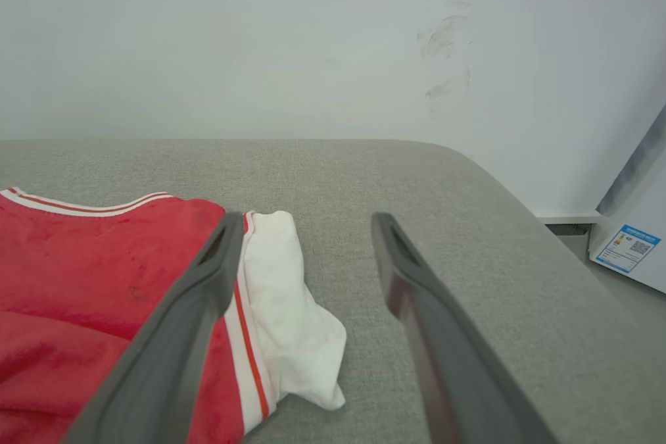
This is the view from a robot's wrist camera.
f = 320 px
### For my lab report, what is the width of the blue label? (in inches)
The blue label: about 4 inches.

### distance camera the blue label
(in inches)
Somewhere near 28 inches.

